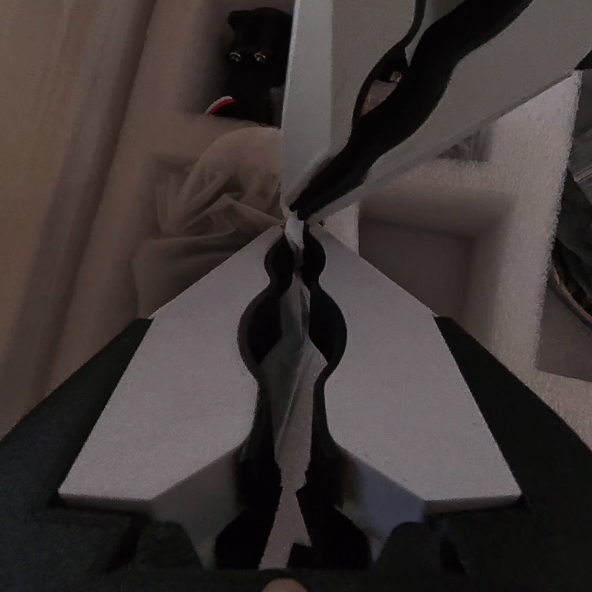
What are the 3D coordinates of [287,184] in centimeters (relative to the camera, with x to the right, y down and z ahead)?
(-0.2, -2.7, 11.3)

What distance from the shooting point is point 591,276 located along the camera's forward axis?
0.180 metres

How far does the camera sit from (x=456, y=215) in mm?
172

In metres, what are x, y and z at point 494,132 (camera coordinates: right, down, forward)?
(0.065, -0.054, 0.156)

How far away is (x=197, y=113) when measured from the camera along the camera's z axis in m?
0.173

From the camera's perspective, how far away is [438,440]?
0.240ft

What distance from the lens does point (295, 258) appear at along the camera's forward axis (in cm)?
12.6

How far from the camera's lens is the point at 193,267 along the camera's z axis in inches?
6.32

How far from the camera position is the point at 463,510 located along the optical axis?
0.065 meters

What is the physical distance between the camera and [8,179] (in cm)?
15.5

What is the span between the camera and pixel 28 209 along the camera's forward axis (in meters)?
0.157

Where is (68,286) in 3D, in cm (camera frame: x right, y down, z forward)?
(-7.6, -0.4, 16.3)
